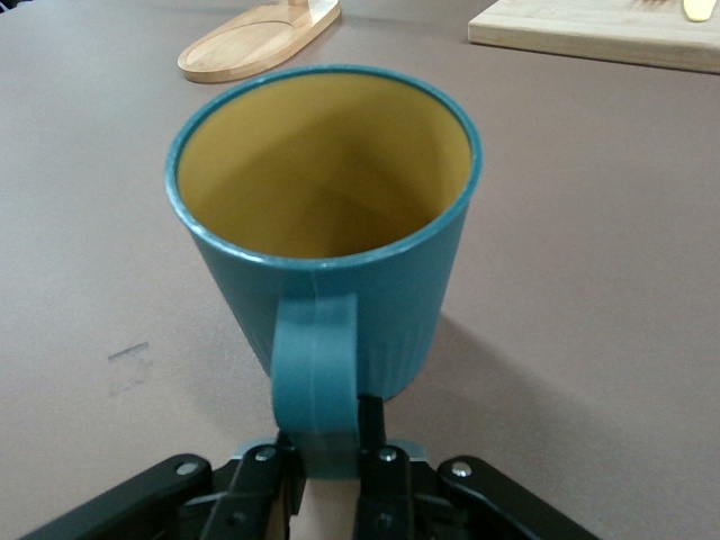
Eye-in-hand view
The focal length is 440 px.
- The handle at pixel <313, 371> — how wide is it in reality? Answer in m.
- Approx. 0.017 metres.
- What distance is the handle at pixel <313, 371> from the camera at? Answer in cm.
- Approx. 8.9 centimetres.
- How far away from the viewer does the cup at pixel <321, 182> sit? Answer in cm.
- Approx. 15.9 centimetres.
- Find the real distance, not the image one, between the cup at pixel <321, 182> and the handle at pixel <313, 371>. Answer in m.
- Approx. 0.088 metres.
